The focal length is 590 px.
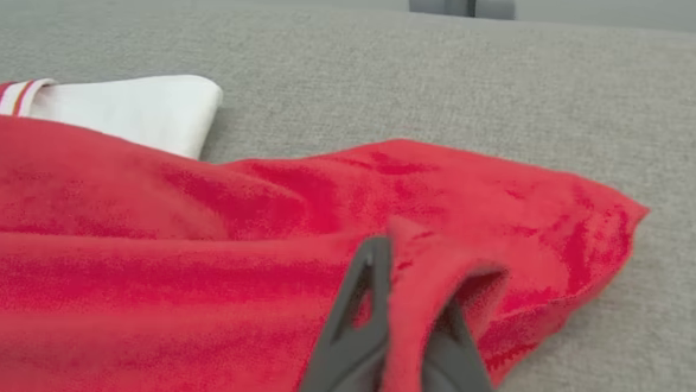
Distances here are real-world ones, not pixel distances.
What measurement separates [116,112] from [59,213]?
96 millimetres

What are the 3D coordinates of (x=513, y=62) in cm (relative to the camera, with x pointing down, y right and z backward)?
(-6.3, 7.8, -27.1)

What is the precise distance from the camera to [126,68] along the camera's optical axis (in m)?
0.302

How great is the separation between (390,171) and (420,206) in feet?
0.065

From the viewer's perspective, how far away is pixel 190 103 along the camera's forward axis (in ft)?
0.778

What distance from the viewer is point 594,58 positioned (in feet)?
0.880

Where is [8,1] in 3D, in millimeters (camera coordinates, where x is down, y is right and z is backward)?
(-127, -222, -404)

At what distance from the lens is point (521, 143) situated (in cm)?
22.1

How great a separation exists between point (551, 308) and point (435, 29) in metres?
0.203

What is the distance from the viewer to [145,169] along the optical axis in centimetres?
16.7

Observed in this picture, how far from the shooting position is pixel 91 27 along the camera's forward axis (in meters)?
0.349

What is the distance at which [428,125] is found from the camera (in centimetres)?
23.6

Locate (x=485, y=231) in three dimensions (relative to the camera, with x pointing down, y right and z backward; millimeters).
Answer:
(10, 39, -163)

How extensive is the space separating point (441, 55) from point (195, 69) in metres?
0.120

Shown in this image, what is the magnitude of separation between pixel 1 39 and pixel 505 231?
1.048 feet

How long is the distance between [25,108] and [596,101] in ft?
0.772

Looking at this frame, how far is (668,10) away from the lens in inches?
20.39

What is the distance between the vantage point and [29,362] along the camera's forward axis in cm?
14.1
